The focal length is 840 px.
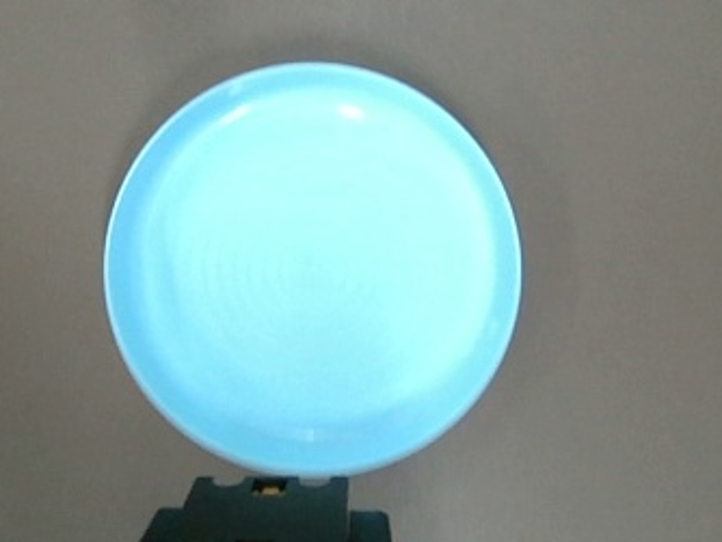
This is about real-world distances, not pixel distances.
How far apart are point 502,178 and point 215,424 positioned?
176mm

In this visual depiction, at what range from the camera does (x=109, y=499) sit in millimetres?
407

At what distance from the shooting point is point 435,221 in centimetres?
38.4

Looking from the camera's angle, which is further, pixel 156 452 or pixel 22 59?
pixel 156 452

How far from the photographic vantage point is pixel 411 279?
1.277 ft

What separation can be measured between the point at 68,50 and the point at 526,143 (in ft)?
0.696

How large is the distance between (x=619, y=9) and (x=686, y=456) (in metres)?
0.216

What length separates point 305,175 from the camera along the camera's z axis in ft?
1.247

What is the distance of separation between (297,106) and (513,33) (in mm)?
102

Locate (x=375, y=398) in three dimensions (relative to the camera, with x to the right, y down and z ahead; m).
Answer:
(0.006, 0.060, 0.396)

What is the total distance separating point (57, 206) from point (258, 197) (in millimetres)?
94

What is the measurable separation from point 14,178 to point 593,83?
0.269m

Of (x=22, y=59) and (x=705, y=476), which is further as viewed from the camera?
(x=705, y=476)

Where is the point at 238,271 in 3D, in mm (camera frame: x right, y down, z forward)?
(-57, 0, 385)

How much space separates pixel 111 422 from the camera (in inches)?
15.77

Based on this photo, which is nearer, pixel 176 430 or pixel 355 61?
pixel 355 61

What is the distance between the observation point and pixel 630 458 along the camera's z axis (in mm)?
415

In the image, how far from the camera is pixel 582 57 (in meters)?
0.382

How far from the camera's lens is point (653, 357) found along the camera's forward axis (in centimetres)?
40.7

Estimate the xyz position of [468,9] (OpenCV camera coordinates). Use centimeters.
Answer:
(4.7, -11.7, 37.6)

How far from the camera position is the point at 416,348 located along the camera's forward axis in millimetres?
394
